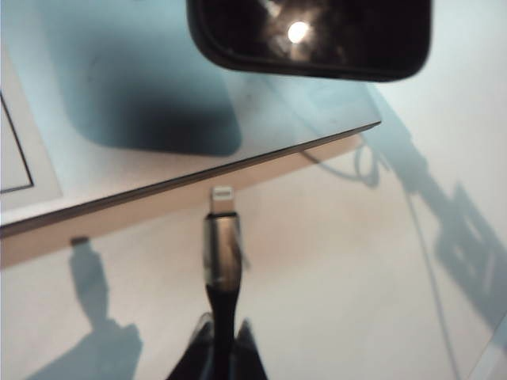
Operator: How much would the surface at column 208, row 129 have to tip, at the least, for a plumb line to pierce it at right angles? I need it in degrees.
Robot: 0 deg
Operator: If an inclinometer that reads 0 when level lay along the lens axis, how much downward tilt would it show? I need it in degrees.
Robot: 50 deg
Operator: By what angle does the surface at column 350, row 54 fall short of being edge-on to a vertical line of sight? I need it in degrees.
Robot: 58 deg
